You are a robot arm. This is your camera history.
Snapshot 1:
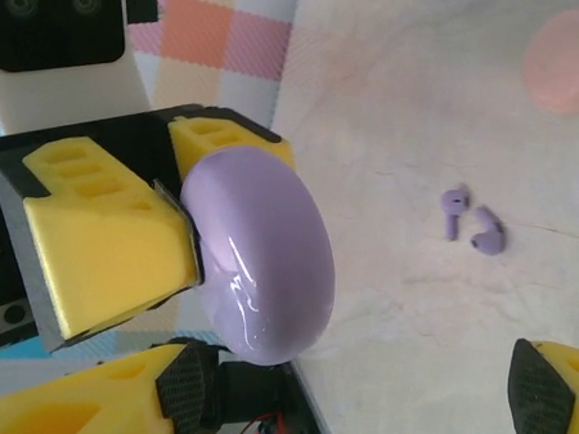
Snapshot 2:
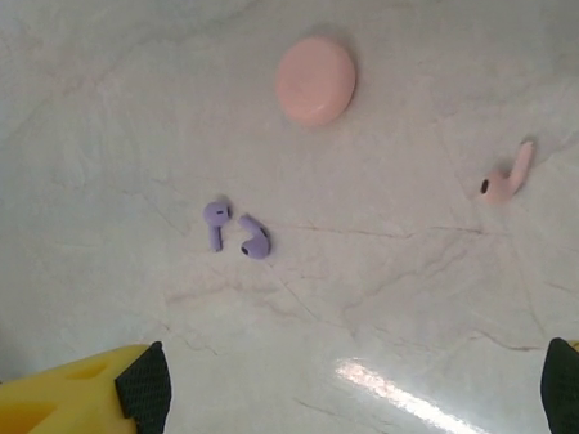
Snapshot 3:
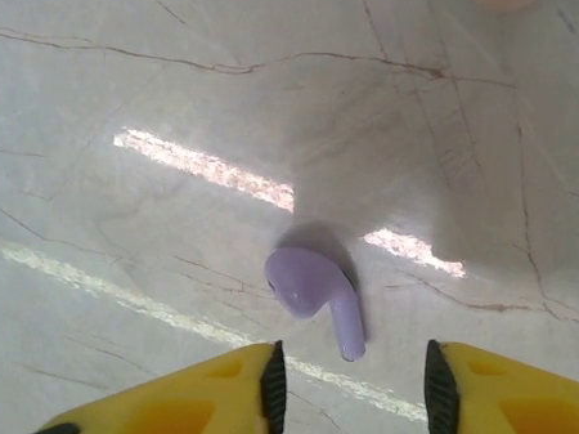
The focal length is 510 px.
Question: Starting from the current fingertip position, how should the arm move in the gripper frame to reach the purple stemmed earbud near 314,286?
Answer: 0.01 meters left / 0.00 meters up / 0.02 meters forward

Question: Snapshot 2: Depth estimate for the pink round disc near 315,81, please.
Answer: approximately 0.27 meters

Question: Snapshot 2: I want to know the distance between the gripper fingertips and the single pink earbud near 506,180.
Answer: approximately 0.15 meters

